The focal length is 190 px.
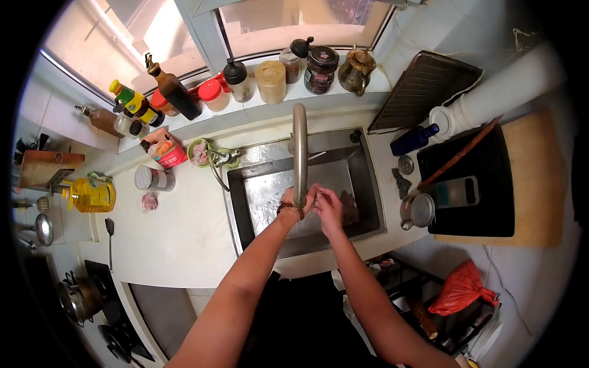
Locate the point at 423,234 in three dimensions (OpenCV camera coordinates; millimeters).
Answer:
(571, 251, 705)

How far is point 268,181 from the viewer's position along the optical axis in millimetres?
905

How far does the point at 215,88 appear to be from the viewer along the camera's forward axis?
0.45 metres

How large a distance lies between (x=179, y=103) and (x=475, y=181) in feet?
3.19

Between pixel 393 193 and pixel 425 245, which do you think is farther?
pixel 425 245

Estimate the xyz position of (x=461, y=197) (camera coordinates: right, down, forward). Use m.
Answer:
(0.604, 0.067, 0.503)

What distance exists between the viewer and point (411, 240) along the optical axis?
28.19 inches

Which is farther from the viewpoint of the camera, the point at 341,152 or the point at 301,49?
the point at 341,152

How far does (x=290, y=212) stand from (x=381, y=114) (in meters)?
0.46

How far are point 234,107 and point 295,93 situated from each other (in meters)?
0.20

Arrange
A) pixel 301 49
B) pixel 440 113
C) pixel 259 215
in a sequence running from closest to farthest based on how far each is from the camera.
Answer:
pixel 301 49 < pixel 440 113 < pixel 259 215

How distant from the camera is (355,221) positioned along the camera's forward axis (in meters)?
0.90

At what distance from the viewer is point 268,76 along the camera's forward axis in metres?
0.43

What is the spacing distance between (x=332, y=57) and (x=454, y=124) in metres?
0.44

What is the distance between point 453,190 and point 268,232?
670 mm

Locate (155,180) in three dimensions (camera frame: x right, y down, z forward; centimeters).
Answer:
(-51.1, 0.4, 52.9)

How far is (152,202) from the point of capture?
1.973ft

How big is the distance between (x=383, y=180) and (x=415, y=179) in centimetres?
17.2

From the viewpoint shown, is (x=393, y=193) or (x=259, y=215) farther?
(x=259, y=215)

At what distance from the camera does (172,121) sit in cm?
52.5

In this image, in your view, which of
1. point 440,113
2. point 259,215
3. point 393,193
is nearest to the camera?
point 440,113

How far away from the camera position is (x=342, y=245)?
1.494 feet

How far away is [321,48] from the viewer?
0.42m
